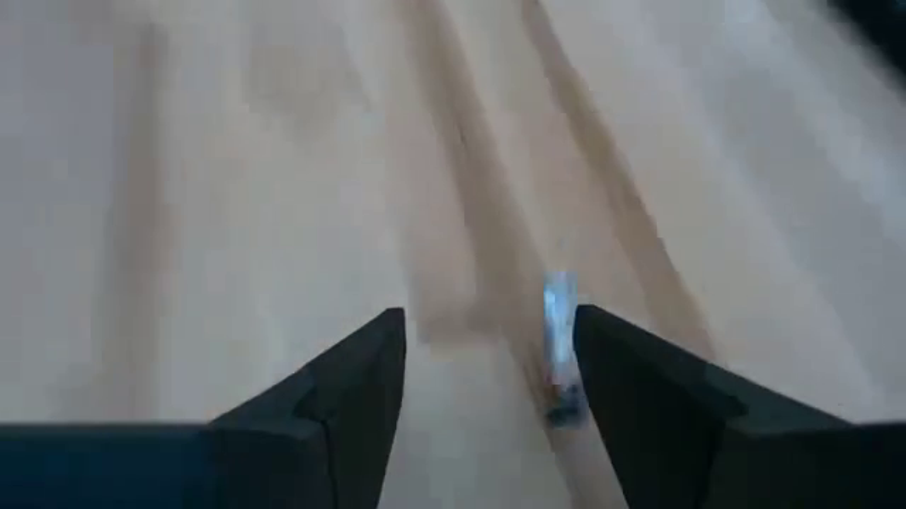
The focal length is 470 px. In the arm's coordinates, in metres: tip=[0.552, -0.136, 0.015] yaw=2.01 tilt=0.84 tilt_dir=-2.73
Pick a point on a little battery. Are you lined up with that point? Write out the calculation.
Little battery: at (561, 347)
Where the gripper would land if lowered straight down: (487, 355)
Error right in the picture ≈ 0.021 m
Error up in the picture ≈ 0.002 m
Picture right, in the arm's axes = (cos(yaw), sin(yaw)) = (cos(2.01), sin(2.01)) = (-0.425, 0.905)
Picture up, in the arm's axes = (-sin(yaw), cos(yaw)) = (-0.905, -0.425)
Move = error right × picture right + error up × picture up = 0.021 × (-0.425, 0.905) + 0.002 × (-0.905, -0.425) = (-0.011, 0.018) m
New position = tip + move = (0.552, -0.136) + (-0.011, 0.018) = (0.541, -0.118) m
Length of the move = √((-0.011)² + 0.018²) = 0.021 m
Lined up (within 0.02 m)? 0.021 ≥ 0.02, so no
